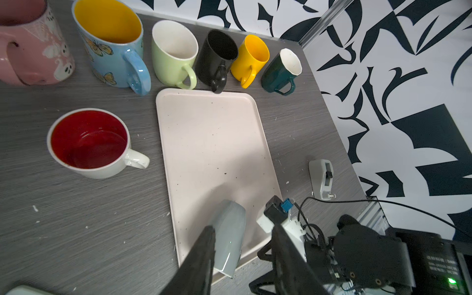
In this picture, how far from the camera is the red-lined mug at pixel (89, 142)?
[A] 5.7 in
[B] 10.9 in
[B]
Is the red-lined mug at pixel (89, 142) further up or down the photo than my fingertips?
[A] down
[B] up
[B]
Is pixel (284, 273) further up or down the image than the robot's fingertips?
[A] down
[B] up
[A]
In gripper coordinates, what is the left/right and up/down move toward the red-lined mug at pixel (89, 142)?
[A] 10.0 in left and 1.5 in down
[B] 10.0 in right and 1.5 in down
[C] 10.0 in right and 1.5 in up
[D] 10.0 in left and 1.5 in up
[A]
